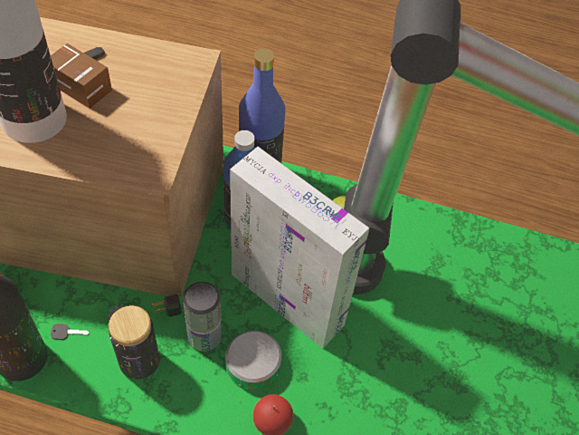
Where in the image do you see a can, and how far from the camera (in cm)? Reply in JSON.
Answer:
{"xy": [253, 359], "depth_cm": 113.8}

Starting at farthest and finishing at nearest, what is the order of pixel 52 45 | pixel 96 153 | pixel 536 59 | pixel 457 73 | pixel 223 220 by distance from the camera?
pixel 536 59
pixel 223 220
pixel 52 45
pixel 96 153
pixel 457 73

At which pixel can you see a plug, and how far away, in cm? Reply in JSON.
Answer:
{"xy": [170, 305], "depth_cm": 118.3}

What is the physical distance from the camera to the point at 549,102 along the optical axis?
0.875m

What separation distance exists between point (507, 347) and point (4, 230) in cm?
80.9

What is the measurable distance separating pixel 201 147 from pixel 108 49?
20.2cm

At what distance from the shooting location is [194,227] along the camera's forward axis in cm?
122.4

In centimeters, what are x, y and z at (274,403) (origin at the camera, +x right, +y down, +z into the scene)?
(-2.1, 26.7, 108.1)

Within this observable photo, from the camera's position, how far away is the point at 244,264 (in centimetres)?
119.3

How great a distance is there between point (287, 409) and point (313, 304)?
15.5 centimetres

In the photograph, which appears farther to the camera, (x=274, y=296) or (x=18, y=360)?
(x=274, y=296)

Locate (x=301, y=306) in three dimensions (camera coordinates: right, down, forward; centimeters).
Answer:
(1.9, 13.6, 114.5)

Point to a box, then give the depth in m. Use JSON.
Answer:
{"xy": [80, 75], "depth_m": 1.051}

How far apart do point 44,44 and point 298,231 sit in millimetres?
396

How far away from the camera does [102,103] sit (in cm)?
108.6

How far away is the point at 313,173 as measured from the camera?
138.9cm

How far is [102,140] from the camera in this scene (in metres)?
1.048

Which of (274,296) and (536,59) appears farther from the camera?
(536,59)

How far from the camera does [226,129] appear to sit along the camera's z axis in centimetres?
236.0

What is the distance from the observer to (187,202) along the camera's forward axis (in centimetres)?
113.5
